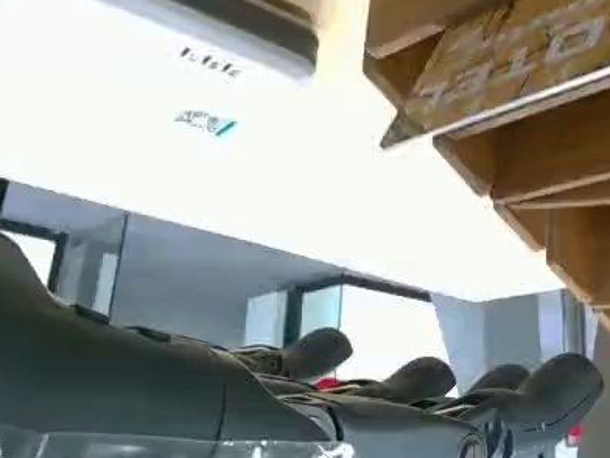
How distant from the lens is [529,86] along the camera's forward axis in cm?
8.9

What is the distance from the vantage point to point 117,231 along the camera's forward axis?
3.228 meters

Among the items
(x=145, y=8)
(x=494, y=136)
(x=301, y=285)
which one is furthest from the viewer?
(x=301, y=285)

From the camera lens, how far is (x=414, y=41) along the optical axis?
13.6cm

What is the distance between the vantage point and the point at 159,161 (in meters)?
0.430

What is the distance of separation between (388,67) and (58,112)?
27.8cm

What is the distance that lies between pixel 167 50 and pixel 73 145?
0.617ft

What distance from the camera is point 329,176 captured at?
1.410 feet

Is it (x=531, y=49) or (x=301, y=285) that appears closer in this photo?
(x=531, y=49)

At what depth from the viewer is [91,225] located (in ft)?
10.697

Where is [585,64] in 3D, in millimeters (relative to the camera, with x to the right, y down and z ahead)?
(37, -22, 82)

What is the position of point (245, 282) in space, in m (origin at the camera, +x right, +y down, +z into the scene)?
(-0.309, 0.296, 3.872)

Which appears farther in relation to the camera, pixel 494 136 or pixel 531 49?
pixel 494 136

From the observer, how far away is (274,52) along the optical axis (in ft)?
0.843

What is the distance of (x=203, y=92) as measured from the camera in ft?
0.925

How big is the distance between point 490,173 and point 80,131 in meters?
0.294

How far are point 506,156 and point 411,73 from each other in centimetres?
3.8

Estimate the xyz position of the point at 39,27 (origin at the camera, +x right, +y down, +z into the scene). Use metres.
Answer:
(-0.090, -0.070, 0.253)

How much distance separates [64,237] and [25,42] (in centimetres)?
328.1

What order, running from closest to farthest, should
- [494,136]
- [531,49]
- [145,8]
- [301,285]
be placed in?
[531,49], [494,136], [145,8], [301,285]

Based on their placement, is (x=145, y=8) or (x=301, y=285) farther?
(x=301, y=285)

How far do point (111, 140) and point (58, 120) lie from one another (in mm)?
30

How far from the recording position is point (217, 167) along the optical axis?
0.432m
